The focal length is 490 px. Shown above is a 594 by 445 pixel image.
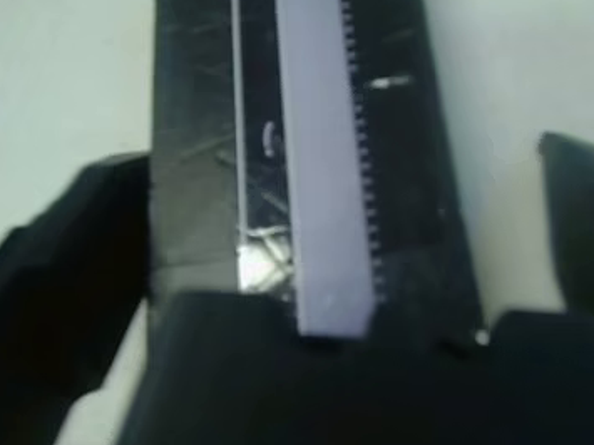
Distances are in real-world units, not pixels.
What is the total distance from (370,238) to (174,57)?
5.5cm

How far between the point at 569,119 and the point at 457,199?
0.05 meters

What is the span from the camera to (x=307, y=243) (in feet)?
0.29

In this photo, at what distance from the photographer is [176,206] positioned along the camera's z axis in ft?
0.30

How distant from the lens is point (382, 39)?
97 mm

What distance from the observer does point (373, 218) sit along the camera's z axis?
3.40 inches

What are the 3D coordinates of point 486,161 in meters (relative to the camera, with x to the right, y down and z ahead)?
(0.044, -0.014, 0.110)

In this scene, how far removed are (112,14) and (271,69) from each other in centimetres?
5.8

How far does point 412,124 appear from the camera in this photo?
0.296 feet

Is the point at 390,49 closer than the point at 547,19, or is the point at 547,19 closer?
the point at 390,49

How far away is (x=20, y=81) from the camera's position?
0.424 feet

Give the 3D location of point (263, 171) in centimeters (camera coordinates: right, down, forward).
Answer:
(-0.6, -0.9, 9.3)

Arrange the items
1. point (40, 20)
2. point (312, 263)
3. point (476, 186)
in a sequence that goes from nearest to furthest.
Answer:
point (312, 263)
point (476, 186)
point (40, 20)

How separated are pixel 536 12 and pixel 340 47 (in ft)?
0.19

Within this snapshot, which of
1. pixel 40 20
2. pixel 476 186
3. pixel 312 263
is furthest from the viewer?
pixel 40 20

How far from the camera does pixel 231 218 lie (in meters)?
0.09

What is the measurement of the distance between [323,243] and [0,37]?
0.345 feet

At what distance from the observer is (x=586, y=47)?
114mm

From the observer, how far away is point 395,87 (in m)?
0.09

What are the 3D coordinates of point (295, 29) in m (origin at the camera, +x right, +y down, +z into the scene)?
(0.000, -0.039, 0.100)

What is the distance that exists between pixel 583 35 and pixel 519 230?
2.13 inches

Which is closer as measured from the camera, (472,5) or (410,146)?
(410,146)
